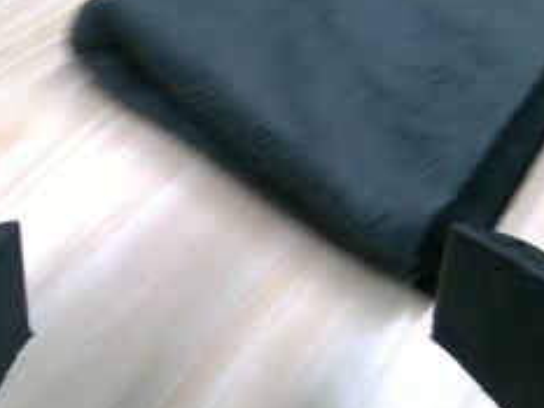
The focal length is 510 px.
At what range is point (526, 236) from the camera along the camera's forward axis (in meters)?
0.17

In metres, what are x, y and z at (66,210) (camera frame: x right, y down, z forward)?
(-0.063, 0.002, 0.148)

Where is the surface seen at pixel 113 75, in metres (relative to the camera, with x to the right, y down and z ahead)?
(-0.057, -0.047, 0.178)

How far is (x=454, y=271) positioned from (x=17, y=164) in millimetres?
130

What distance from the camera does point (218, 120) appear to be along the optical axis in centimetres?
16.7

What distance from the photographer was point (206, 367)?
132mm

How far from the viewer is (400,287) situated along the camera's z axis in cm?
15.6

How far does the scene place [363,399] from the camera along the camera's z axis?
136 mm

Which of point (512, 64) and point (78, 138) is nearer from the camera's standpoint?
point (78, 138)

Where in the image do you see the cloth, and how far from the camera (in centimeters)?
[381, 99], 18.6 centimeters

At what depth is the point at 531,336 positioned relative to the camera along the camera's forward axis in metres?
0.08

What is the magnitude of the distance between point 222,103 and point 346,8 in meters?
0.07

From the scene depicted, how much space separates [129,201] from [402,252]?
8.3cm

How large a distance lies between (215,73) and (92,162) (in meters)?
0.05

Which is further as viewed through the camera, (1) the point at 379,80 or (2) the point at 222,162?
(1) the point at 379,80

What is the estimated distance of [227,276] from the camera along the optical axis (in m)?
0.15

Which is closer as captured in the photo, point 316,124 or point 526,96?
point 316,124

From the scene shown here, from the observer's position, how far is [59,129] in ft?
0.54
